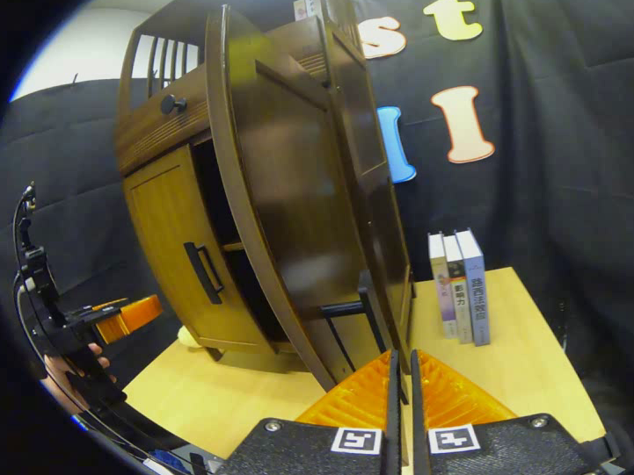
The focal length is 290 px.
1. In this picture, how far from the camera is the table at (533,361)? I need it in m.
0.376
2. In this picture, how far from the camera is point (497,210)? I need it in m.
0.872
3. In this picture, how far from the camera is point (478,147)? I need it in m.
0.834
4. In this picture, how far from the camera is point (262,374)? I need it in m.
0.646
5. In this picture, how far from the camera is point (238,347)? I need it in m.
0.654
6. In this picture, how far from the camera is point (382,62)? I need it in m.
0.881
